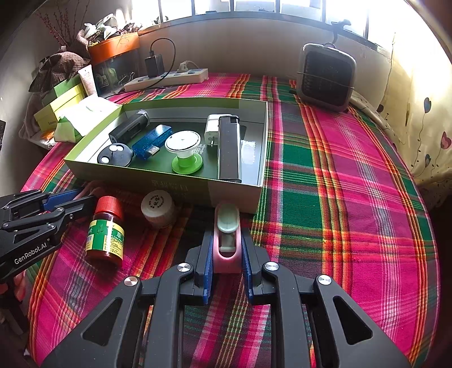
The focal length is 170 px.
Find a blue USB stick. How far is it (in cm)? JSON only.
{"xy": [154, 139], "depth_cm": 19.0}
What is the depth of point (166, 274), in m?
0.073
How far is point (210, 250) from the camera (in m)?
0.096
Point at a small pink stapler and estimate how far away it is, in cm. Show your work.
Position in the image: (226, 228)
Opposite edges: (213, 237), (241, 237)
Span in pixels = 241 - 213 = 28 px
Real span ≈ 1.8 cm
Distance from the camera = focal length * real span / span in pixels = 170 * 1.8 / 28 = 10.9 cm
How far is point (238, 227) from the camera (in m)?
0.113
